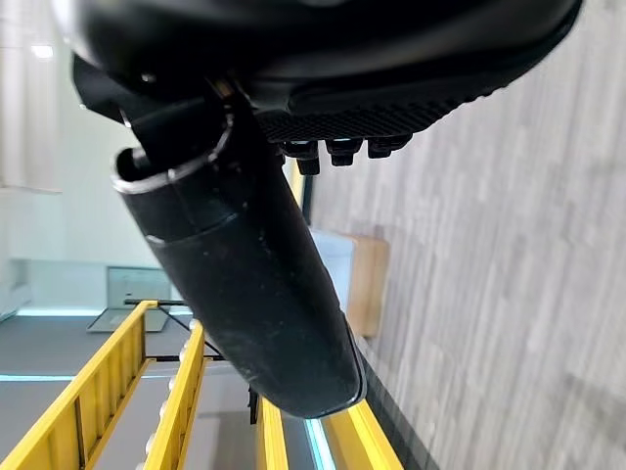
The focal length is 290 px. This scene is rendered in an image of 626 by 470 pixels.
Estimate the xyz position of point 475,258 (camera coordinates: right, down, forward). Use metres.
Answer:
(0.499, 0.050, 0.894)

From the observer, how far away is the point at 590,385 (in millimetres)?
581

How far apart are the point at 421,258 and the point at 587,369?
2.032 ft

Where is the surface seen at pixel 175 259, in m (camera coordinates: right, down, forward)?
(-0.028, 0.004, 0.061)

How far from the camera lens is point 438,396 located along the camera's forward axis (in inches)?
40.05

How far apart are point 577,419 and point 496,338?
0.240m

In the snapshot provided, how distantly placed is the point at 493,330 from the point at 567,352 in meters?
0.194

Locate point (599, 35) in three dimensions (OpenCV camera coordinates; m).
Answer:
(0.600, -0.429, 0.597)

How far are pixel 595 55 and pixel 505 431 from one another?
90.0 centimetres

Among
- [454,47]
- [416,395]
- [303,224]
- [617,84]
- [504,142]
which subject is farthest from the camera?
[416,395]

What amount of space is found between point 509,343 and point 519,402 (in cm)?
14.2

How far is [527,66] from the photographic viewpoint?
52 millimetres

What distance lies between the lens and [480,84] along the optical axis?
5.5cm

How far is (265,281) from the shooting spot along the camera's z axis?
0.065 meters

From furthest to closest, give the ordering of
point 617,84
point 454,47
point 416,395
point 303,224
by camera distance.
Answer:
point 416,395 > point 617,84 > point 303,224 > point 454,47

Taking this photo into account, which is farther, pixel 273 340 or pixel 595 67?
pixel 595 67

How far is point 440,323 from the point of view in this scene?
1.031 meters

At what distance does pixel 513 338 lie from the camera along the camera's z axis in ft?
2.491

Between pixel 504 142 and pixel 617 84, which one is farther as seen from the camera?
pixel 504 142

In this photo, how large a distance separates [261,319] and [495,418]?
3.262 ft

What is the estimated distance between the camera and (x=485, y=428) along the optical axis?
820mm

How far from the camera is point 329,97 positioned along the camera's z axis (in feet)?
0.188

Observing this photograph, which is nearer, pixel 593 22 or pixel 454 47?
pixel 454 47
